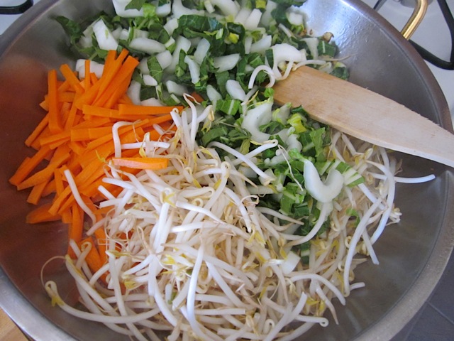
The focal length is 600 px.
1. Could you estimate how far pixel (123, 260) is from the camera? No need to be exact.
Roughly 39 cm
2. how far is it pixel (151, 62) to the orange carrot stick at (53, 103)
No need to be exact.
Roughly 8 cm
3. How long would a straight line from pixel (123, 260) to pixel (59, 122) be? No need to be exact.
Roughly 11 cm
4. What distance is the orange carrot stick at (53, 103) from the camera at? No need to be exact.
Roughly 44 cm
5. Could you estimate how far pixel (151, 62) is from the camera? No need to be exact.
Roughly 46 cm
